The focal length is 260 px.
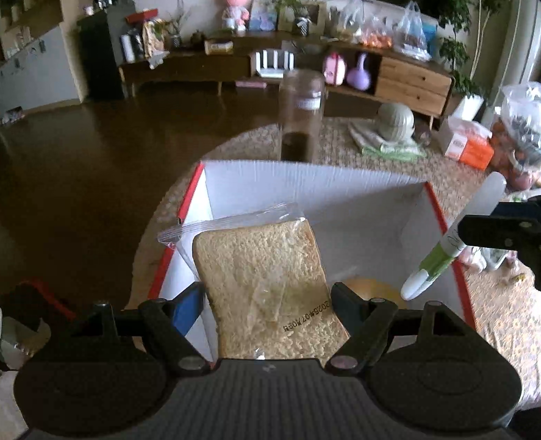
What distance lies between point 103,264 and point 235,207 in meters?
0.900

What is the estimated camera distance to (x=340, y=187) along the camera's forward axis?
304 mm

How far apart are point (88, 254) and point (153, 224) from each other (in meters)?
0.878

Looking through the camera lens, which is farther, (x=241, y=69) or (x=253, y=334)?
(x=241, y=69)

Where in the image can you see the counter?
(493, 305)

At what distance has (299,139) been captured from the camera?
373mm

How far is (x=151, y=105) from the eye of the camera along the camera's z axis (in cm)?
179.6

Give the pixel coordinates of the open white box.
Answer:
(305, 187)

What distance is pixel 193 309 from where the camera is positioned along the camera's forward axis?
119mm

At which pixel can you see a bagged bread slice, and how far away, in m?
(267, 281), 0.148 m

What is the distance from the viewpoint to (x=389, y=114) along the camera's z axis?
0.471 m

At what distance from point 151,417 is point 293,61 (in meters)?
1.982

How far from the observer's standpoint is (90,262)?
92.7 centimetres

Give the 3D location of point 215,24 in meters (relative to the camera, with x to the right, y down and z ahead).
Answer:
(-0.423, -1.530, 1.580)

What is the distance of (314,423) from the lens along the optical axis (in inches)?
1.54

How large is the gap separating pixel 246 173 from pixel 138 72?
209.6 centimetres

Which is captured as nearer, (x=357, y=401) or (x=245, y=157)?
(x=357, y=401)

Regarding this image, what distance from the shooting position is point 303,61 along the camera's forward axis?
169.6cm

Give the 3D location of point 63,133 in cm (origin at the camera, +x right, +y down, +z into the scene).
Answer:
(-184.2, -78.5, 167.9)

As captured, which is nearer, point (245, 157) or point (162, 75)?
point (245, 157)
